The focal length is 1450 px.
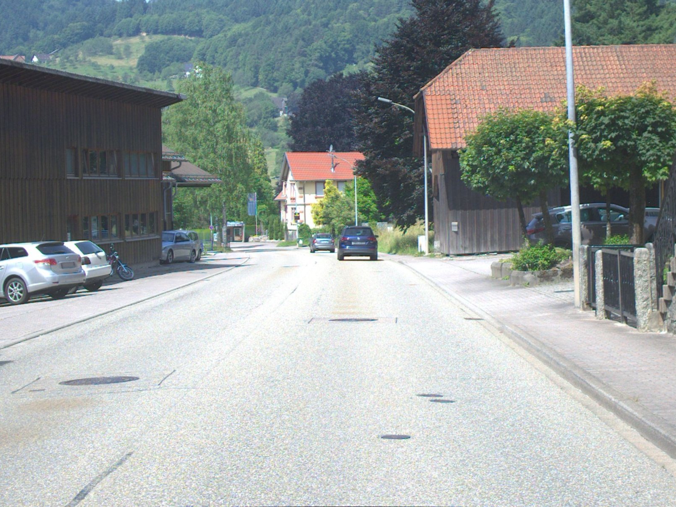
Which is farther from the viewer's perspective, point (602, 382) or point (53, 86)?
point (53, 86)

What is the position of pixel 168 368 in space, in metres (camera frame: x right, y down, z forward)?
(-1.87, 1.26, 15.97)

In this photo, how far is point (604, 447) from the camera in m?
10.2

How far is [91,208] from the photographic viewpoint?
5162 cm

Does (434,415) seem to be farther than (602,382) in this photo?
No

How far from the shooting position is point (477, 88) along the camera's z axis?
204 feet

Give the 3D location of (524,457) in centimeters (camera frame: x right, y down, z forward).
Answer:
(126, 137, 979)

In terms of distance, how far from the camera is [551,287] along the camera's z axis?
3058cm

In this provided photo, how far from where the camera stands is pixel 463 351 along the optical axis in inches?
704

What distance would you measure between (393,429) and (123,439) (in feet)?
6.77

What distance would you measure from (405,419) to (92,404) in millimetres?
2992

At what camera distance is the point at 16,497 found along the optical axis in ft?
27.3

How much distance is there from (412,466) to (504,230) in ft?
171

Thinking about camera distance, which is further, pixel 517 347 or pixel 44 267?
pixel 44 267

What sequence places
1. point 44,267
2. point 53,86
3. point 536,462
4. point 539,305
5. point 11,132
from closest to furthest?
point 536,462 < point 539,305 < point 44,267 < point 11,132 < point 53,86

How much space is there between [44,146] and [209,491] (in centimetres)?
4061

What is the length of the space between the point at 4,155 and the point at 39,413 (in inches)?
1323

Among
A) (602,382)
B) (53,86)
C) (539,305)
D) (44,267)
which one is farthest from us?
(53,86)

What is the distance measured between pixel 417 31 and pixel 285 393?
63.2 metres

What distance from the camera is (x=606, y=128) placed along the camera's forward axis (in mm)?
23558

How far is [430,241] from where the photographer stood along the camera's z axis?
6953 cm

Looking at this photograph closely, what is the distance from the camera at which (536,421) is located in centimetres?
1150

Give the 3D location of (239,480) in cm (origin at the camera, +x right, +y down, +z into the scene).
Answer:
(-60, 137, 882)
